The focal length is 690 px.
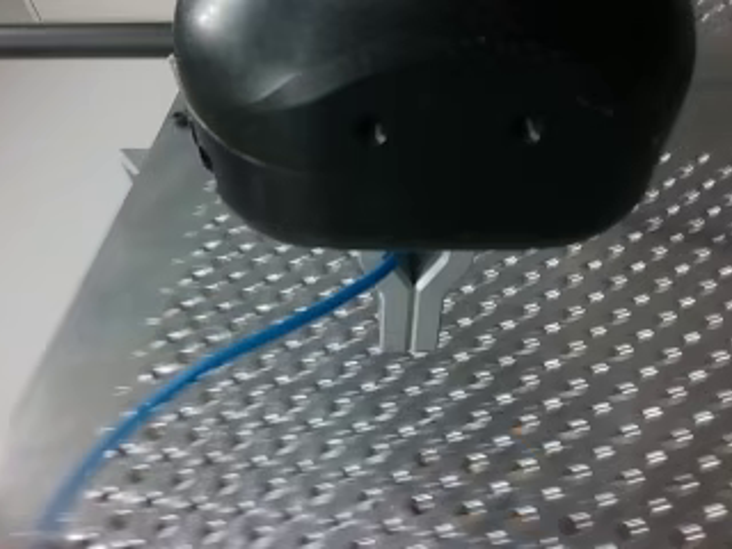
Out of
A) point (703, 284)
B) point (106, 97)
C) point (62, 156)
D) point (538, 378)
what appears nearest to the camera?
point (538, 378)

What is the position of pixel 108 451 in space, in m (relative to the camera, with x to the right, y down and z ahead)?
(-0.112, 0.077, 0.299)

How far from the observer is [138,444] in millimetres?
298

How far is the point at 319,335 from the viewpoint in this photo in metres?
0.325

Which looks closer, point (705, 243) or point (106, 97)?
point (705, 243)

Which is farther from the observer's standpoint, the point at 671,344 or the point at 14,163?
the point at 14,163

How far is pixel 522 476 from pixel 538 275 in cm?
10.5

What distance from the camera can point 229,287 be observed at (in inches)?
13.90

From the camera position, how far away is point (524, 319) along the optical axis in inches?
12.68

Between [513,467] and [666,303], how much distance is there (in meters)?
0.110

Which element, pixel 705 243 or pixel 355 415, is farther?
pixel 705 243

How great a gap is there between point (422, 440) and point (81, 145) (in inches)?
58.91

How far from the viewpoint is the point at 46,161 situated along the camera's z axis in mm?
1556

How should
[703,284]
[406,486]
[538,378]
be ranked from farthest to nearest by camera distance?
[703,284]
[538,378]
[406,486]

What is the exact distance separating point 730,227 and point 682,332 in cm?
7.2

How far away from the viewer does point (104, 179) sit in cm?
150.6

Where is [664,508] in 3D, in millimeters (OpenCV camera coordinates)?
(114, 89, 265)

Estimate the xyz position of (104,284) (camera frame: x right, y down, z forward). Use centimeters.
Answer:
(-13.9, 0.6, 36.7)

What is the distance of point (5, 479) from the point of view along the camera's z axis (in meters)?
0.300

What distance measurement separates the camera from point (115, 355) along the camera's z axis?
1.097 feet

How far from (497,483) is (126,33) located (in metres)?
0.487

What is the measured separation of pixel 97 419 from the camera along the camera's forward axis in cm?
31.2

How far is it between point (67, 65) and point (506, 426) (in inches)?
70.44
